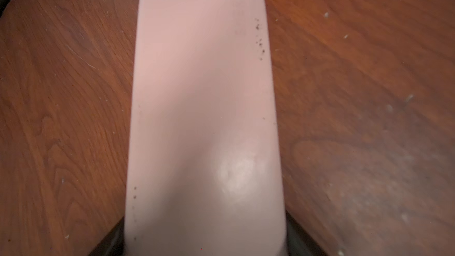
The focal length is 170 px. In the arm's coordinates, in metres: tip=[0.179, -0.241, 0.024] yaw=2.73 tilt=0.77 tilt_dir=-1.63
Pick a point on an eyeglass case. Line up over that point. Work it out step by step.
Eyeglass case: at (205, 86)
Going straight down, the gripper lands at: (216, 202)
Offset right in the image ≈ 0.002 m
Offset up in the image ≈ 0.062 m
Image right, in the arm's axes = (cos(yaw), sin(yaw)) = (cos(2.73), sin(2.73)) = (-0.916, 0.400)
Image up, in the arm's axes = (-sin(yaw), cos(yaw)) = (-0.400, -0.916)
Move = offset right · image right + offset up · image up = 0.002 · (-0.916, 0.400) + 0.062 · (-0.400, -0.916) = (-0.027, -0.056) m
New position = tip + move = (0.179, -0.241) + (-0.027, -0.056) = (0.152, -0.297) m
Distance to move = √((-0.027)² + (-0.056)²) = 0.062 m
Lined up already (within 0.02 m)? 0.062 ≥ 0.02, so no
